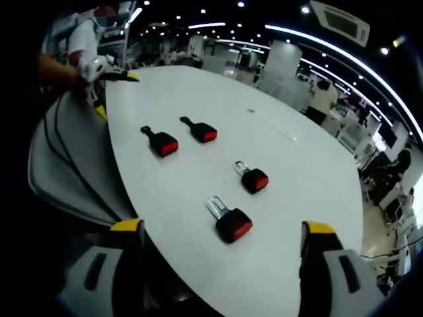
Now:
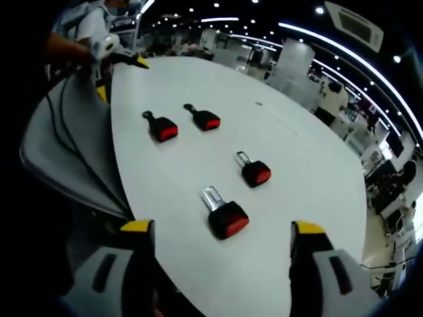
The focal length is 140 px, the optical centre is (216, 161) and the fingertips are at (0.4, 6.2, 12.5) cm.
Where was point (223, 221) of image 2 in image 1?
[230, 227]
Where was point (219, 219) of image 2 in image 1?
[227, 226]
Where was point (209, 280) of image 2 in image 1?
[222, 281]
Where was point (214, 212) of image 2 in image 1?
[220, 219]
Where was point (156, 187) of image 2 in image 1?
[163, 201]
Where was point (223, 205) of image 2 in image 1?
[228, 213]
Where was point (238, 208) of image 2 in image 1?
[242, 214]
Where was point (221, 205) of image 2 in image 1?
[226, 213]
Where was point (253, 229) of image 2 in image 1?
[257, 232]
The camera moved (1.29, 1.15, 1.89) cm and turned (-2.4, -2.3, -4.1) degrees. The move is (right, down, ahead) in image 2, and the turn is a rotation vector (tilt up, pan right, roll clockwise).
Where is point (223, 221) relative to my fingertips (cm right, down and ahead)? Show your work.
In image 1: (230, 227)
Lens distortion: small
With the camera's turn undone = (230, 227) rotated by (2.4, 2.3, 4.1) degrees = (231, 221)
Parallax in x = 231 − 223 = 8 px, too small to triangulate
Estimated depth ≈ 18.7 cm
Right of the camera ≈ 1.1 cm
Down from the camera ≈ 8.5 cm
From the fingertips = (right, down, depth) − fingertips = (1.1, 8.5, 18.7) − (0.4, 6.2, 12.5) = (0.7, 2.3, 6.2) cm
If I closed now, would that point be between the fingertips? no
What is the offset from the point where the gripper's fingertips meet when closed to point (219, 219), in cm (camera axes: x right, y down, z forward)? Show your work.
In image 1: (227, 226)
Lens distortion: small
With the camera's turn undone = (227, 226) rotated by (2.4, 2.3, 4.1) degrees = (228, 220)
Parallax in x = 228 − 219 = 9 px, too small to triangulate
Estimated depth ≈ 19.0 cm
Right of the camera ≈ 0.5 cm
Down from the camera ≈ 8.4 cm
From the fingertips = (right, down, depth) − fingertips = (0.5, 8.4, 19.0) − (0.4, 6.2, 12.5) = (0.1, 2.2, 6.5) cm
If I closed now, would that point be between the fingertips? no
